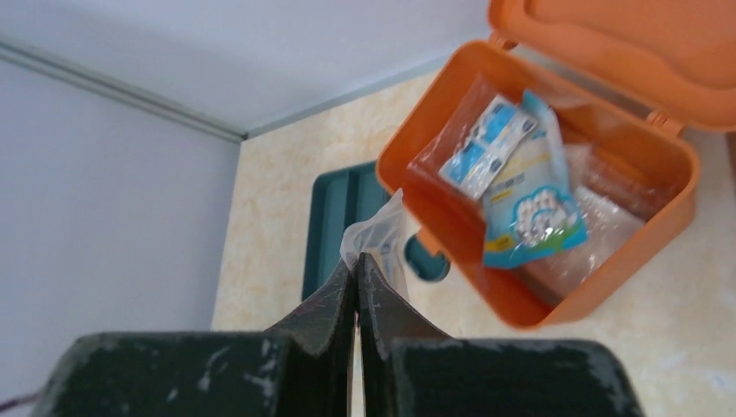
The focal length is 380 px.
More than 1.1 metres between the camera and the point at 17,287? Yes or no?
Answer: no
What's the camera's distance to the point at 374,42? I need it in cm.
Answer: 52.1 centimetres
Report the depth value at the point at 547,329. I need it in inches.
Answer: 14.0 inches
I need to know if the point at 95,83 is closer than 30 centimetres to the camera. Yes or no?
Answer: no
